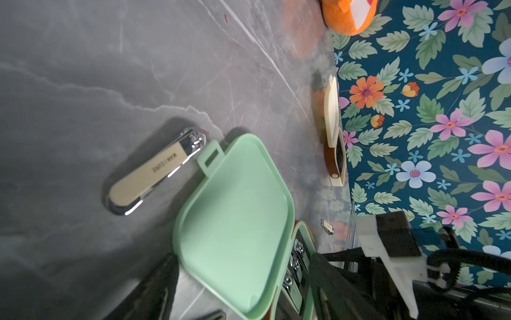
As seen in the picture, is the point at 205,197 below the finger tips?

No.

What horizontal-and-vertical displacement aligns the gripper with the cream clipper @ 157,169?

0.045 m to the left, then 0.044 m up.

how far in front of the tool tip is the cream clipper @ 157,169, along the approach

Approximately 0.016 m.

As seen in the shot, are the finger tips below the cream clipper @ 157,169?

Yes.

